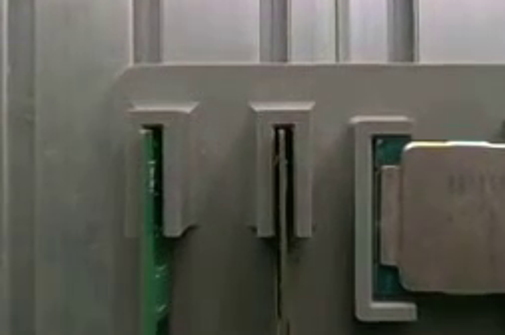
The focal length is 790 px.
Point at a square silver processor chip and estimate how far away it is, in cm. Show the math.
Position in the image: (466, 192)
Opposite edges: (466, 142), (466, 294)
Size in pixels = 294 − 142 = 152 px
Real size ≈ 4.3 cm
Distance = focal length × real size / size in pixels = 790 × 4.3 / 152 = 22.3 cm
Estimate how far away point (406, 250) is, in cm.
22.3
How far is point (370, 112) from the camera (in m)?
0.239
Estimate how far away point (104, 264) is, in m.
0.243
